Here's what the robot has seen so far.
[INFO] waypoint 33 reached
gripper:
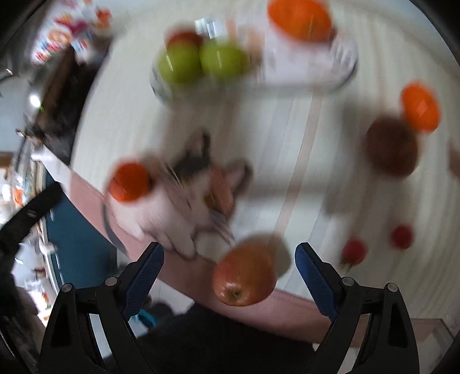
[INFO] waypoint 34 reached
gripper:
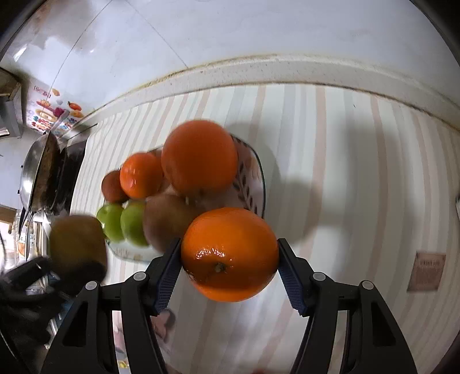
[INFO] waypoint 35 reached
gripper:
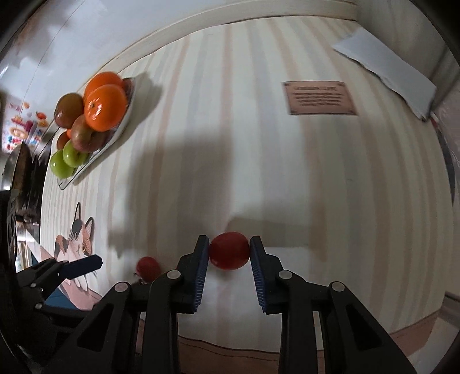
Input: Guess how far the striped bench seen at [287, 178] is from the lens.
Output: Around 14.4 centimetres.
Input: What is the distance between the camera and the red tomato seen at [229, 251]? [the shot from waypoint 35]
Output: Somewhere near 11.2 centimetres.
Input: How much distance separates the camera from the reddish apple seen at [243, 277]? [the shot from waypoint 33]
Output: I'd say 16.2 centimetres.
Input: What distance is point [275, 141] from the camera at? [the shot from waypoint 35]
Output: Somewhere near 15.2 centimetres.
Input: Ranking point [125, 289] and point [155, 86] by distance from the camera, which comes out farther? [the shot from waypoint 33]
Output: Farther: point [155, 86]
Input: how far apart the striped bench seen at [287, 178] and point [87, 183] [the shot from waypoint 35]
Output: roughly 31.1 centimetres
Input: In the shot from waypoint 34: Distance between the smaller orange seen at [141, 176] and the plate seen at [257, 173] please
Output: About 13.8 centimetres, straight-line.
